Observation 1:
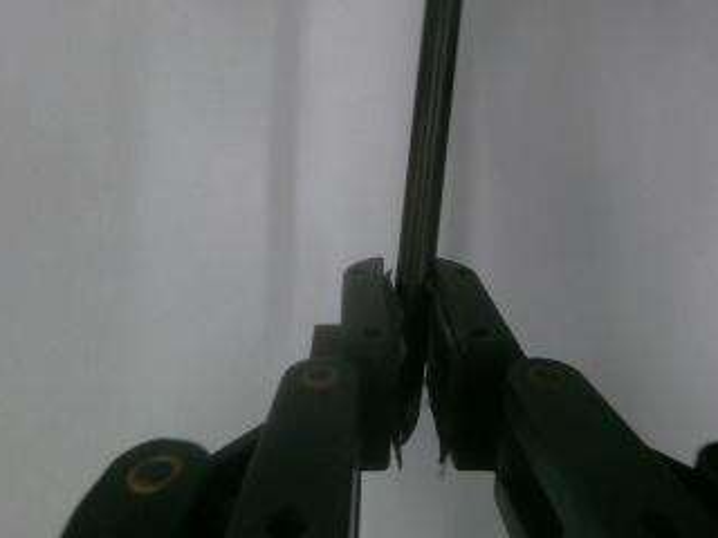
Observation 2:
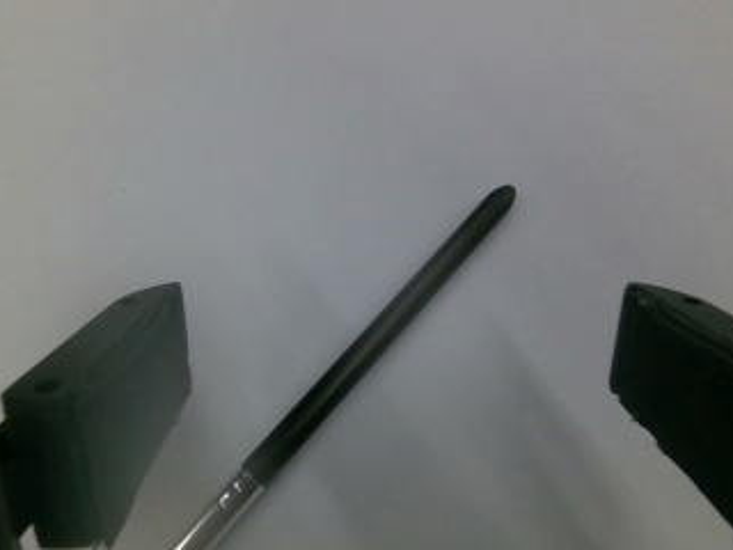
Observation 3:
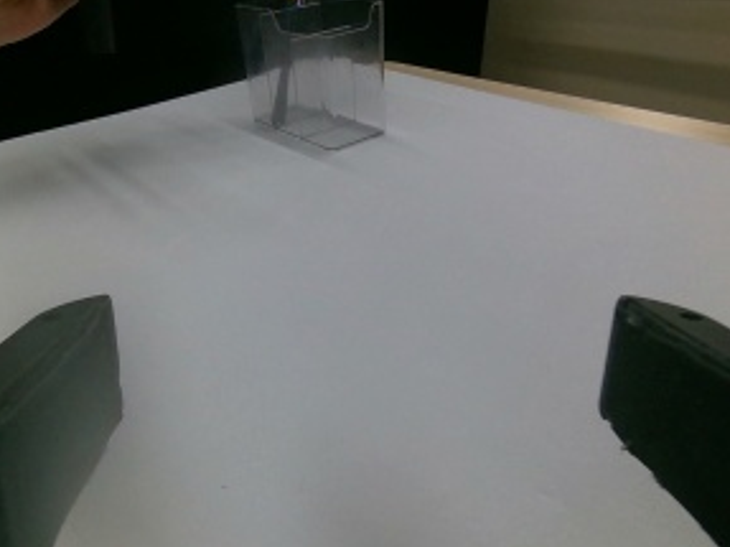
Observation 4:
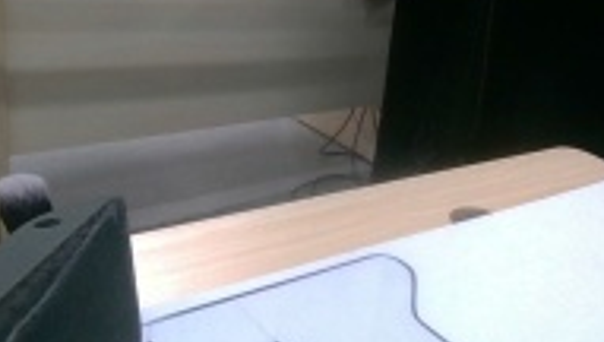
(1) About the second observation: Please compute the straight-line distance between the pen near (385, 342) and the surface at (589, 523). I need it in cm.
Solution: ~6.2 cm
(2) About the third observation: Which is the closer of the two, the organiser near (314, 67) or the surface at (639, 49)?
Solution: The organiser near (314, 67), it seems.
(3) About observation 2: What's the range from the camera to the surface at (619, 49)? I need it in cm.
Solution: Somewhere near 16.9 cm.
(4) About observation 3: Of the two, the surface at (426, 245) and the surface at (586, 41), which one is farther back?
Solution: It would be the surface at (586, 41).
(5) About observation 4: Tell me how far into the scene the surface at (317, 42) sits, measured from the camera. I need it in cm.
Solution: Looks like 184.6 cm.
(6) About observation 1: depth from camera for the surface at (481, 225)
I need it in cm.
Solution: Its depth is about 15.5 cm.
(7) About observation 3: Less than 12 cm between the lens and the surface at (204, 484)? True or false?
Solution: false
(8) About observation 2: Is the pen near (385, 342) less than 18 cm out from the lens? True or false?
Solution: true
